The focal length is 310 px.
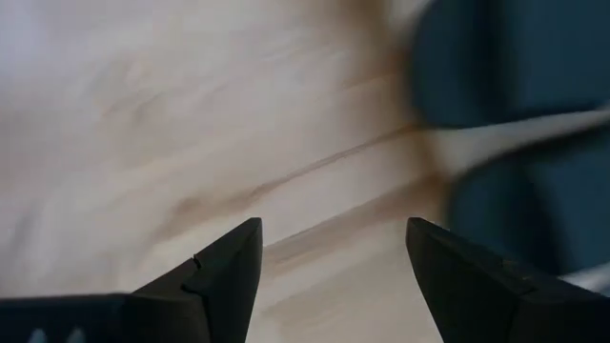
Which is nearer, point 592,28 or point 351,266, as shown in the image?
point 592,28

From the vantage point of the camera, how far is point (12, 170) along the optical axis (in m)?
0.199

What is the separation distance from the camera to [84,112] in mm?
205

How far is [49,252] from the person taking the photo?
207 millimetres

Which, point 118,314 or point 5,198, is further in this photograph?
point 5,198

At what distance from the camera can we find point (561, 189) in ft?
0.618

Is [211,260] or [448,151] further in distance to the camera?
[448,151]

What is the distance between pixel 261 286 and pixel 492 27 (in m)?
0.237

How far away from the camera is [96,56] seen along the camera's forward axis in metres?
0.204

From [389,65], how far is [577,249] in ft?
0.588

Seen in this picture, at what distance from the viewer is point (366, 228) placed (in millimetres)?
257

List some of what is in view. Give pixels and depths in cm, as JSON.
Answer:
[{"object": "tabletop", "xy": [191, 143], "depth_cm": 22.3}]

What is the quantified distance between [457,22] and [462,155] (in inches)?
3.49

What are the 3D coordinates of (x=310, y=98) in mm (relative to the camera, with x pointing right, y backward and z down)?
(2, -240, -59)

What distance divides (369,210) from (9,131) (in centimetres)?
25.7

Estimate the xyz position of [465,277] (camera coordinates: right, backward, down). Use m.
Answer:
(0.038, -0.073, 0.025)

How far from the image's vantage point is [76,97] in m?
0.204

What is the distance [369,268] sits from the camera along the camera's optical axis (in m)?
0.259
